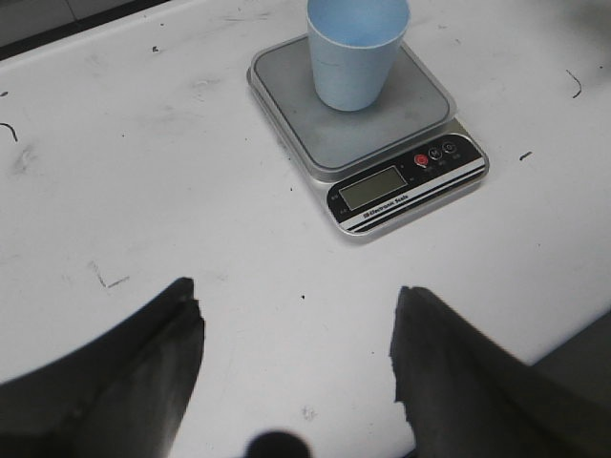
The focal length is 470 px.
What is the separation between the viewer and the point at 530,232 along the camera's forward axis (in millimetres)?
389

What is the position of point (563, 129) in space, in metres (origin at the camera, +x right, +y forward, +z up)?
(0.240, 0.441, 0.073)

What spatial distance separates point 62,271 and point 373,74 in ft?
0.93

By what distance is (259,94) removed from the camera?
0.43 meters

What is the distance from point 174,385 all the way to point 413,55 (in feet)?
1.31

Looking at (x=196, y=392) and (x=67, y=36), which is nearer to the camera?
(x=196, y=392)

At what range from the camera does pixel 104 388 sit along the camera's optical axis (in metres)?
0.07

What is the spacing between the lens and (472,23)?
507 millimetres

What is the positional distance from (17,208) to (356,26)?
315 mm

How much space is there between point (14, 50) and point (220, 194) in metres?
0.27

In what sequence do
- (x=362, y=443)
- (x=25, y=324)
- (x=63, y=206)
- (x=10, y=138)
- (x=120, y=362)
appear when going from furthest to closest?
(x=10, y=138), (x=63, y=206), (x=25, y=324), (x=362, y=443), (x=120, y=362)

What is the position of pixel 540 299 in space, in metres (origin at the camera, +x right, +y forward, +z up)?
(0.180, 0.362, -0.070)

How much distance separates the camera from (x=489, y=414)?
0.08m

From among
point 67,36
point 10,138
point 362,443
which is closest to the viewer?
point 362,443

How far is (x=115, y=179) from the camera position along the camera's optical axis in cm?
40.7

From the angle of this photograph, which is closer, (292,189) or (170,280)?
(170,280)

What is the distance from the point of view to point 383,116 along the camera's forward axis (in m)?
0.40

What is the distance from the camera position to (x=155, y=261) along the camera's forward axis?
37.2cm

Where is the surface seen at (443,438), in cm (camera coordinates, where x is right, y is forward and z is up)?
(2.6, 9.1, -4.5)

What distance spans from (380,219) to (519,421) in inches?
12.02

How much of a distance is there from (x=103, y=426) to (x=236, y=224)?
0.32 meters

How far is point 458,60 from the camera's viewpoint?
0.48 metres

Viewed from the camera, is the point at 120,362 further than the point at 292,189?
No
